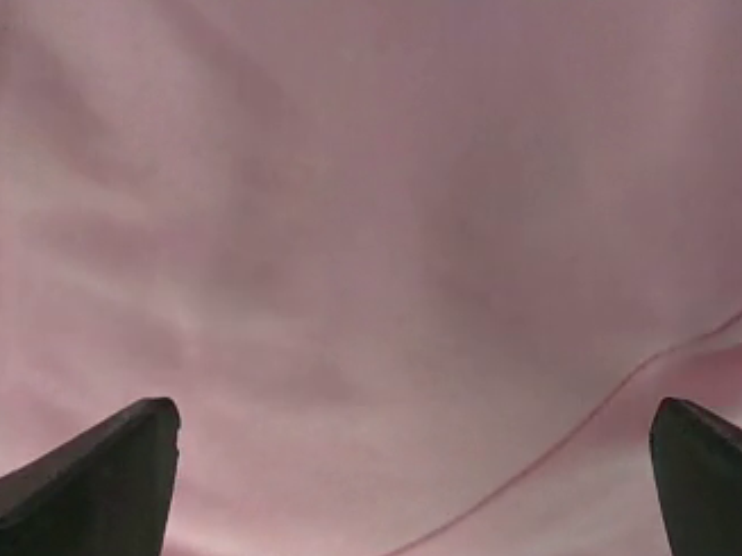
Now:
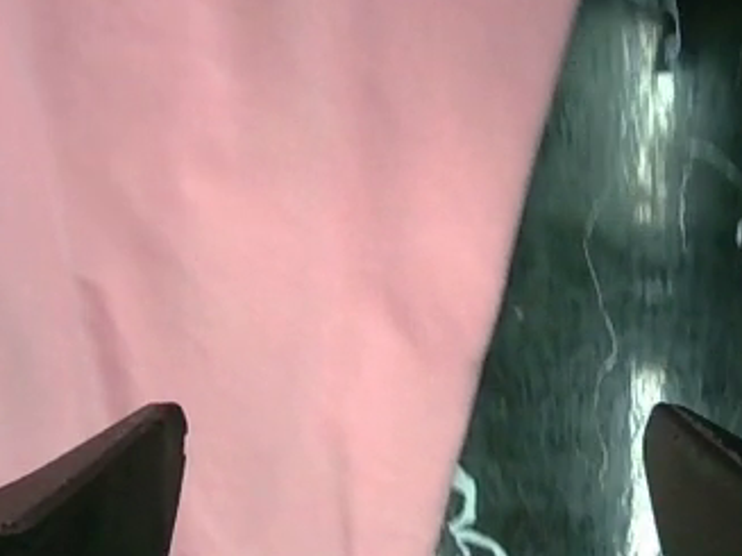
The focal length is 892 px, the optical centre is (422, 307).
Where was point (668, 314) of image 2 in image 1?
out of view
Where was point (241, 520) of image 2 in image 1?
out of view
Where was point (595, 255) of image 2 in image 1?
out of view
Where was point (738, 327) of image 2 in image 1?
out of view
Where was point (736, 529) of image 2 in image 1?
on the gripper
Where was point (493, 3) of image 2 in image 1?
out of view
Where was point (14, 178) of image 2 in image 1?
out of view
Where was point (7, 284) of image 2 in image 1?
out of view
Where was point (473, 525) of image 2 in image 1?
out of view
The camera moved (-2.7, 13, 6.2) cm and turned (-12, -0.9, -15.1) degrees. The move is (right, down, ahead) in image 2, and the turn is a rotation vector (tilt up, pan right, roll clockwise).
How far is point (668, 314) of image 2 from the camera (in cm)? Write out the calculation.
In image 1: out of view, so can't triangulate
Depth by eye ~ 23.1 cm
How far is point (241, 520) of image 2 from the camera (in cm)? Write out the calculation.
In image 1: out of view, so can't triangulate
Depth by eye ~ 31.3 cm
